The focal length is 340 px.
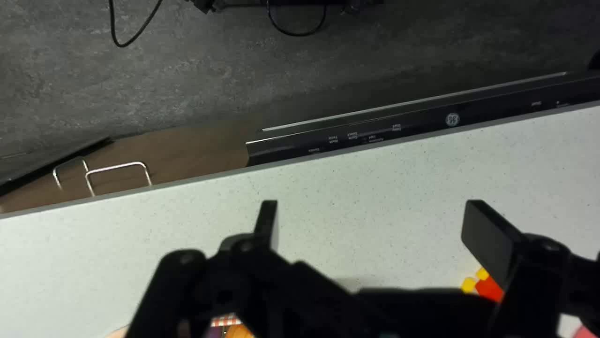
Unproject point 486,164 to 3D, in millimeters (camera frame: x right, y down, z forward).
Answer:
(262, -8, 485)

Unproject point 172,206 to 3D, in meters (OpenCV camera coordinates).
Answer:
(-0.185, 0.053, 0.493)

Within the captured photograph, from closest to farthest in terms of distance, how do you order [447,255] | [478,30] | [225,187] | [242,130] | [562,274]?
[562,274] < [225,187] < [447,255] < [242,130] < [478,30]

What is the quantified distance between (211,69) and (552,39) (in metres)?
1.257

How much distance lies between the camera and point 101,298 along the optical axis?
53.7 centimetres

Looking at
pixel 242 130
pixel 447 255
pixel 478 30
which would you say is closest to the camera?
pixel 447 255

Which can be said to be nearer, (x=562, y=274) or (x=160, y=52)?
(x=562, y=274)

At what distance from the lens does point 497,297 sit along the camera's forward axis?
55.4cm

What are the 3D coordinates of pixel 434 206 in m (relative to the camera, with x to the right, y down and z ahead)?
(0.196, 0.055, 0.505)

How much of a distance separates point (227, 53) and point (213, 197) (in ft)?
2.986

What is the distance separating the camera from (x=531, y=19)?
4.061ft

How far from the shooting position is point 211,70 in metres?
1.278

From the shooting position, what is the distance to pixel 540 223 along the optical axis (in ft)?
1.694

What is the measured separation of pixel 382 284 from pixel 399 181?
17.4 centimetres

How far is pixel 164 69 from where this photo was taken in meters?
1.277

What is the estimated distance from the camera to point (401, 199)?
1.643ft

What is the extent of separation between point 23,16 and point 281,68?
0.928 metres

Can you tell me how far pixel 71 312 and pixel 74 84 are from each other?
3.446 feet

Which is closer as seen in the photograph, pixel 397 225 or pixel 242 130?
pixel 397 225

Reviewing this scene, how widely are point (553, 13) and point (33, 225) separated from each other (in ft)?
5.299

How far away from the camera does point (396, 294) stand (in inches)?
3.80

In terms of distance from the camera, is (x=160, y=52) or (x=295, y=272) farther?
(x=160, y=52)

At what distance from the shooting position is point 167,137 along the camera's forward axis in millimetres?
1052
